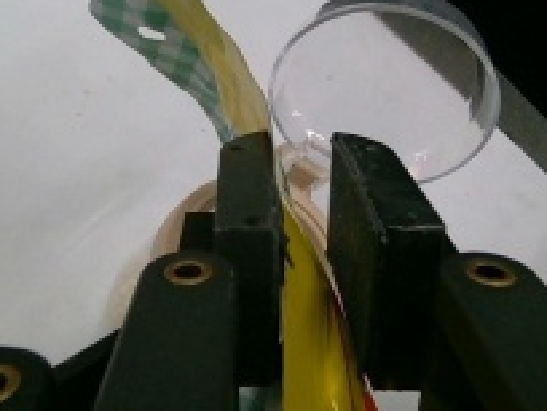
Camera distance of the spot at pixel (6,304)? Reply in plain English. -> The range from the camera to the spot at pixel (6,304) is 26.3 cm.
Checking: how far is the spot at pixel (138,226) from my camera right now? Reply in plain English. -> The spot at pixel (138,226) is at a depth of 30.4 cm.
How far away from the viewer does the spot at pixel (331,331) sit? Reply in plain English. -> From where the picture was taken, the spot at pixel (331,331) is about 9.6 cm away.
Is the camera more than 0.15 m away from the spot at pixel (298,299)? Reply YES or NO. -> NO
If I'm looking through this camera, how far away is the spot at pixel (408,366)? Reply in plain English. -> The spot at pixel (408,366) is at a depth of 8.7 cm.
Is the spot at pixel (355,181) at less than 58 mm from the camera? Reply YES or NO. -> NO
